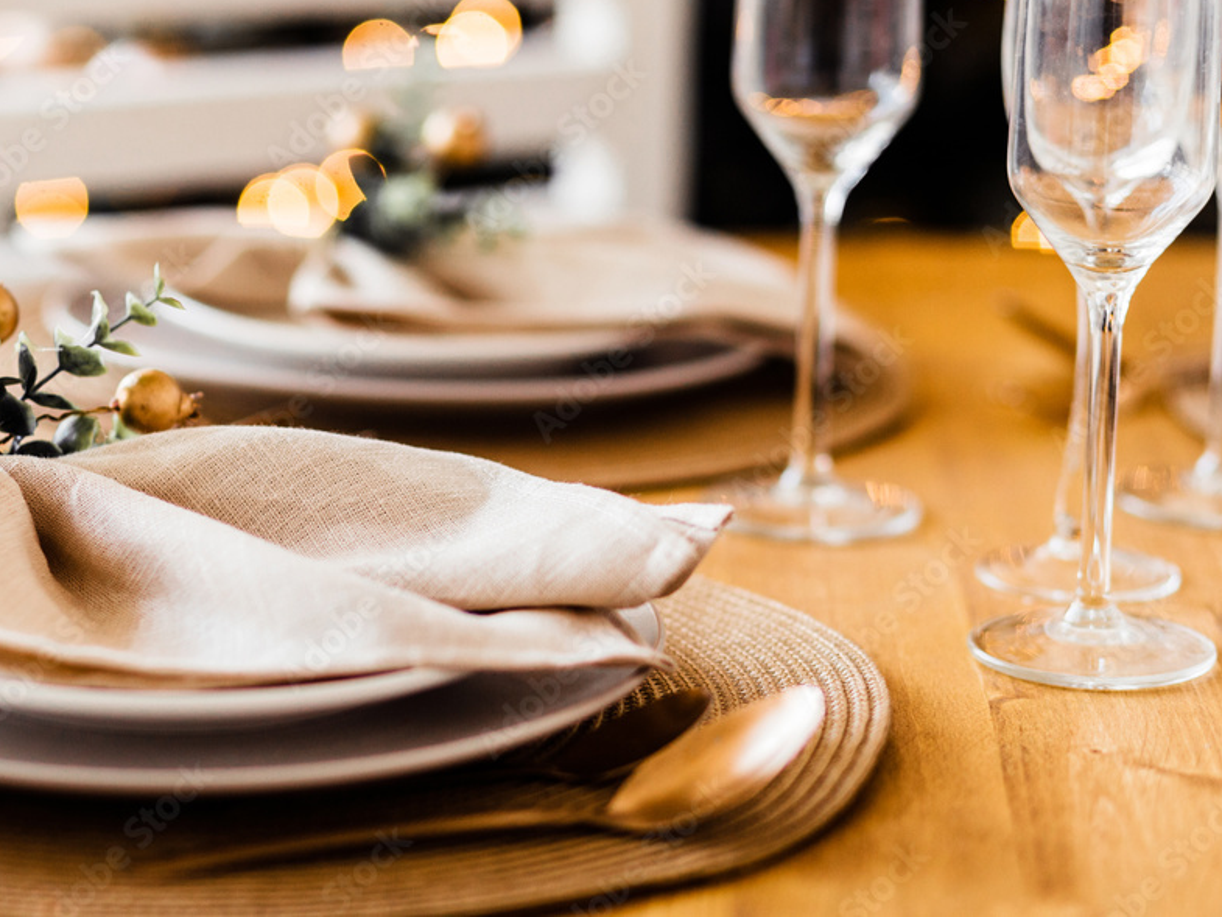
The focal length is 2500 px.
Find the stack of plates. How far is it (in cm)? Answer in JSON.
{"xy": [377, 349], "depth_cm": 94.4}
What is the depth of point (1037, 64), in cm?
70.1
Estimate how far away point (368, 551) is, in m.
0.688
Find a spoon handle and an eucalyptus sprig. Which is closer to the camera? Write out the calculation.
Spoon handle: pixel (380, 836), depth ≈ 61.5 cm
Eucalyptus sprig: pixel (28, 386), depth ≈ 71.9 cm
Comparison: 61.5 < 71.9
Answer: spoon handle
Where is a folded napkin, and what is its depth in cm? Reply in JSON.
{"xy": [470, 279], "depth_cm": 104.7}
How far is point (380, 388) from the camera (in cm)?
92.7
